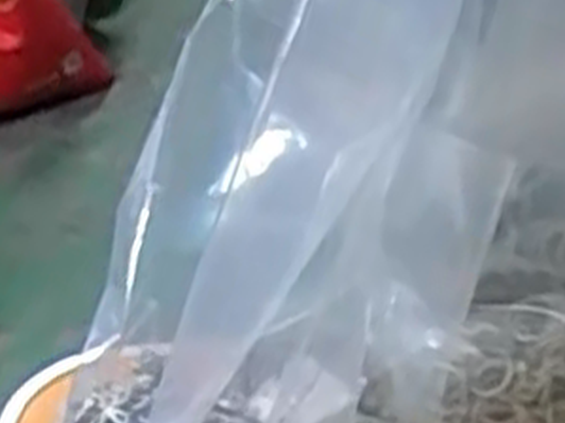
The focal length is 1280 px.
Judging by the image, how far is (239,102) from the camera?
0.54 m

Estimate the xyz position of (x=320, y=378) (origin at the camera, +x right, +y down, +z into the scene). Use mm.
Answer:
(17, 76, 579)

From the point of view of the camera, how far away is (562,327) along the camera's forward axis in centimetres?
50.8

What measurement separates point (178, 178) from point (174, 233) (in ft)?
0.07

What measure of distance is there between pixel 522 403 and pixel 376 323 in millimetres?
76

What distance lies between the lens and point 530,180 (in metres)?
0.54

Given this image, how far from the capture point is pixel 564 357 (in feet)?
1.67

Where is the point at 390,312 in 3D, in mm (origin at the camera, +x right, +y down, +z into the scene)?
(46, 44, 548)

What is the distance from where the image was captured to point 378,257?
53.9cm

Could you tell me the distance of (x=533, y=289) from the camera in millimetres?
527

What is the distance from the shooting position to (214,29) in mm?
558

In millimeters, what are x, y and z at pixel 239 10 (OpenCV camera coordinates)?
(-18, -85, 553)

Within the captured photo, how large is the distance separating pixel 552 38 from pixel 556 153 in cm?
6.1

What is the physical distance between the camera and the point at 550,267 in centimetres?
52.6

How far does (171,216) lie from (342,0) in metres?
0.11

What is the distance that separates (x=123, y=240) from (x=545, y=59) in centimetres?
20.9

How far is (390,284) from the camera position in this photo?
0.54 meters

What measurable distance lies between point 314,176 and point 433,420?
0.12m
